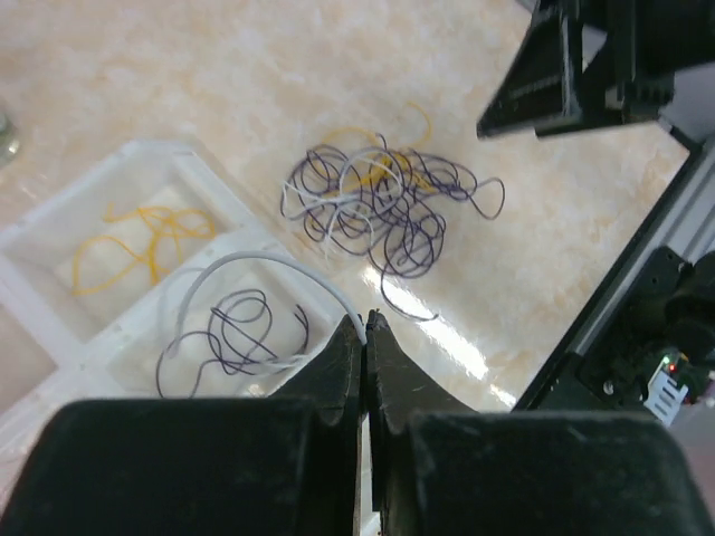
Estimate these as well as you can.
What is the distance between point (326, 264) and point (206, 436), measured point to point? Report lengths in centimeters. 41.4 cm
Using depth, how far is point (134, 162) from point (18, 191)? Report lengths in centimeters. 14.0 cm
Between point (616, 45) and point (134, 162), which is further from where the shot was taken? point (134, 162)
